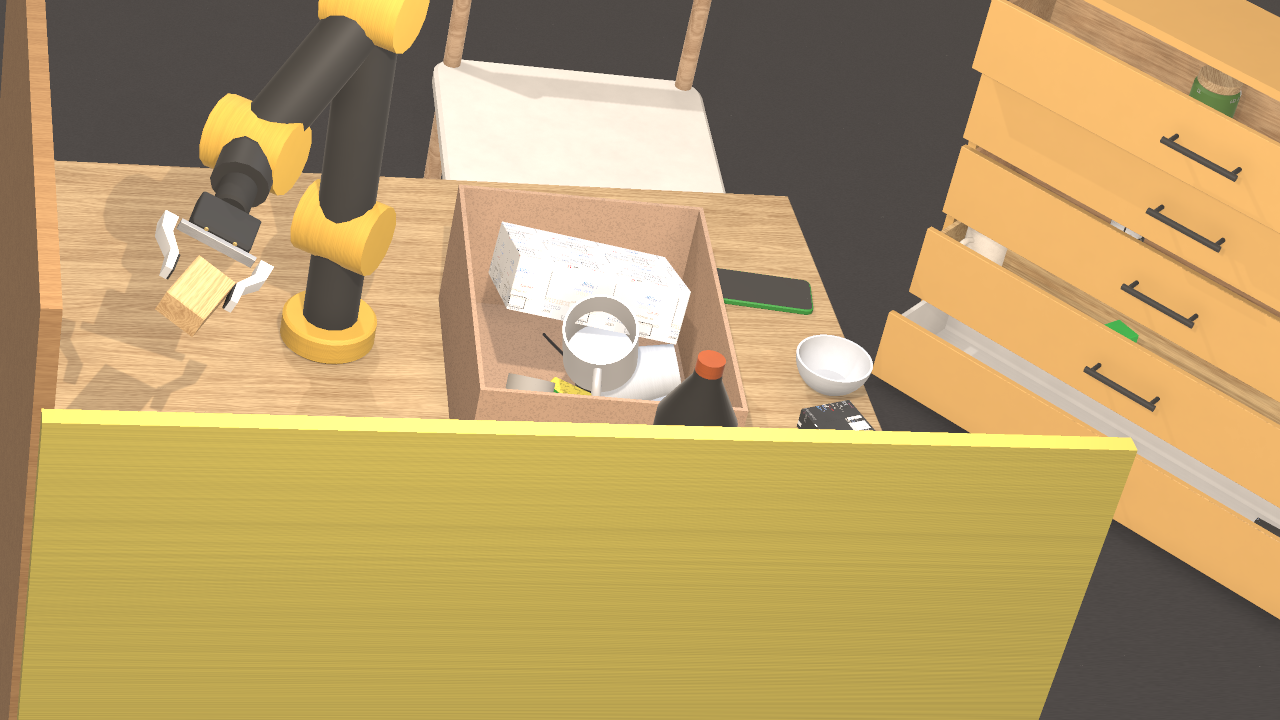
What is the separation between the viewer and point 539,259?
3.254 metres

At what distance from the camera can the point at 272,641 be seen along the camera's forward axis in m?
2.751

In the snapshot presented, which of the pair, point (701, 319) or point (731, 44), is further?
point (731, 44)

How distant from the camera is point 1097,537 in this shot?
2.877 metres

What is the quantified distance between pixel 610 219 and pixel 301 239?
394mm

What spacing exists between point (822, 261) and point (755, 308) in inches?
61.01

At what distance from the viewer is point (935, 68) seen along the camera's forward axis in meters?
5.826

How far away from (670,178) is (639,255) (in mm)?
1042

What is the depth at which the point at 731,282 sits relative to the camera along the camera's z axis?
3666 mm

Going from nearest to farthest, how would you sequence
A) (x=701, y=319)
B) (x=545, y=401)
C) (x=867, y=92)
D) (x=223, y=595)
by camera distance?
(x=223, y=595) → (x=545, y=401) → (x=701, y=319) → (x=867, y=92)

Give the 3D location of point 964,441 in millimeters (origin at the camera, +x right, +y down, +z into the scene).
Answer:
(313, 79, 2772)

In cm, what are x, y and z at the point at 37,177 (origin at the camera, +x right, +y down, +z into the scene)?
(-58.3, -17.7, 278.2)

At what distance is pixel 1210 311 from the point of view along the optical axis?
178.46 inches

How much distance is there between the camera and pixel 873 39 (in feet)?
19.276

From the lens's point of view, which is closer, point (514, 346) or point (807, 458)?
point (807, 458)

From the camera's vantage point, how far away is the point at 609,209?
136.75 inches

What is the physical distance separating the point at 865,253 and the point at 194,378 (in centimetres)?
213.2
